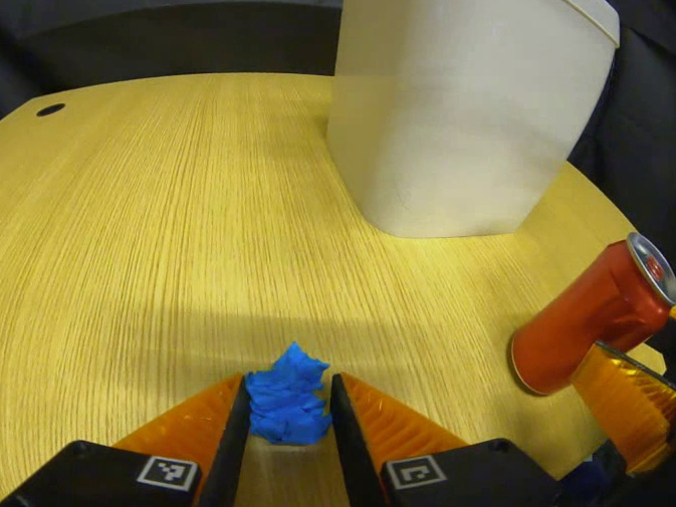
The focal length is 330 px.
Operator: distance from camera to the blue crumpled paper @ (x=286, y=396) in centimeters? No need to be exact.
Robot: 12
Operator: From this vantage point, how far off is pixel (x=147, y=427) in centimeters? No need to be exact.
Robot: 8
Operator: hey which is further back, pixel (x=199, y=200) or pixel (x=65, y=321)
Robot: pixel (x=199, y=200)
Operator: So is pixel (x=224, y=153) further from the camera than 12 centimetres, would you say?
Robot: Yep
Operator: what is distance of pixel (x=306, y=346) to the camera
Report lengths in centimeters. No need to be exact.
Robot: 15
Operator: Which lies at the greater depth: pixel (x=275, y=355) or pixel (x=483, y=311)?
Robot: pixel (x=483, y=311)
